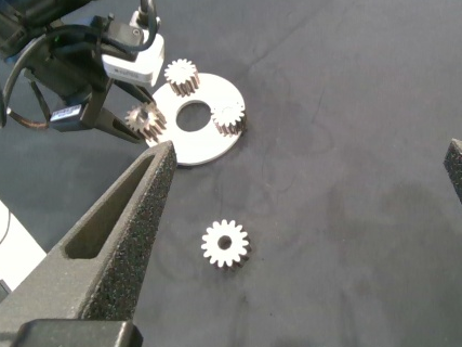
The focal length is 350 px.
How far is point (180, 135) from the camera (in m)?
0.46
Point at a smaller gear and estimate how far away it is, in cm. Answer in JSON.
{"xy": [226, 241], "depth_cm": 40.5}
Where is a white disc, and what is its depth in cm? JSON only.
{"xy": [202, 144], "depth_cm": 45.1}
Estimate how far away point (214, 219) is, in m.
0.42
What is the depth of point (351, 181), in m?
0.43
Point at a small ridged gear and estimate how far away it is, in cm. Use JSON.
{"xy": [181, 74], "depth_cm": 45.3}
